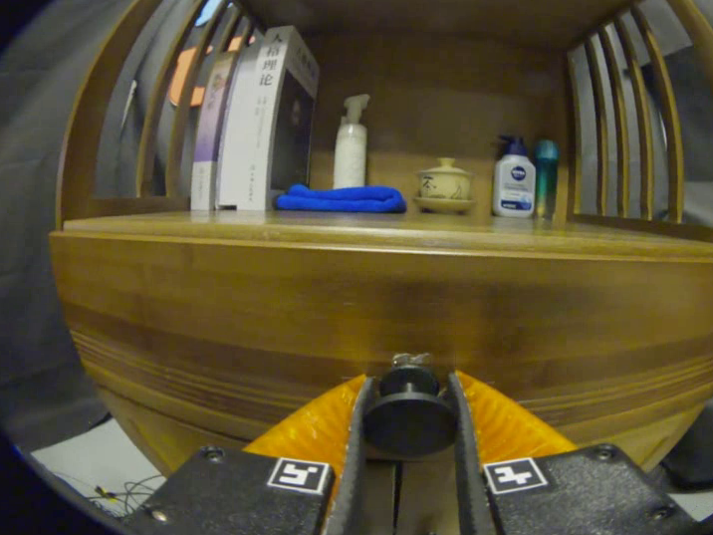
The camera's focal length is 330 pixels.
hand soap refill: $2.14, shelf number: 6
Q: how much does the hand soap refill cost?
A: $2.14
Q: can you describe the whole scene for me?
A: a gripper with orange fingers is up against a dark round knob on the front of a wooden cabinet. above it is an open shelf with slatted sides holding books, a cloth, bottles and a little lidded cup. grey fabric hangs in the background.
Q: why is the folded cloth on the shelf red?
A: it isn't red, the folded cloth is bright blue.
Q: Along the viewing direction, how far away is the drawer located at (407, 318)? Report lengths in mm. No need to be exact. Return JSON.
A: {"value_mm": 140}
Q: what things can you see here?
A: there are some upright books, a folded cloth, a white pump bottle, a lidded cup on a saucer, a nivea bottle, a teal bottle, and a gripper in front of a wooden cabinet.
